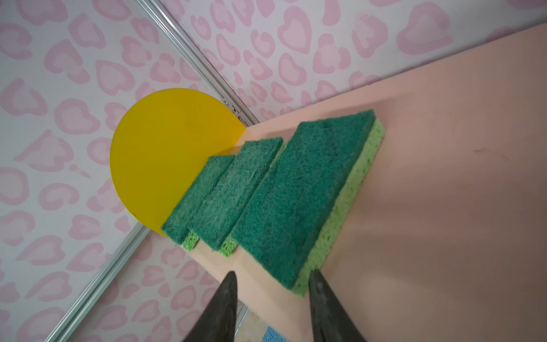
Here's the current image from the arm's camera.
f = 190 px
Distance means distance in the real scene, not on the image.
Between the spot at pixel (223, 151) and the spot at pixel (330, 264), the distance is 244 millimeters.
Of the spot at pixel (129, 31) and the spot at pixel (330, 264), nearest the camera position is the spot at pixel (330, 264).
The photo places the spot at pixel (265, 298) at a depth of 121 millimeters.
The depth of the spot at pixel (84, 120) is 425 millimeters.
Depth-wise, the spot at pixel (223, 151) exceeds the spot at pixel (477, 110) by 204 millimeters.
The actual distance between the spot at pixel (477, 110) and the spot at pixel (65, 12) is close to 674 millimeters.
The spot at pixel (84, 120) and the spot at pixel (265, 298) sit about 544 millimeters from each other.
